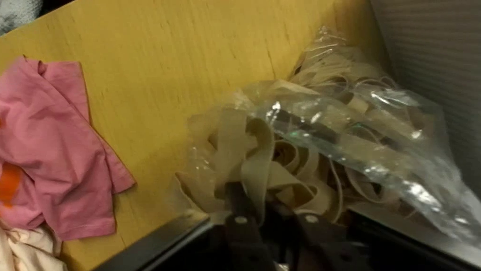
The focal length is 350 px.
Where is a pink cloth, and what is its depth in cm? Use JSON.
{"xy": [47, 173], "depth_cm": 37.4}
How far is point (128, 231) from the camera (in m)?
0.448
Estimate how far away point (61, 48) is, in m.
0.378
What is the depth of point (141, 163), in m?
0.409
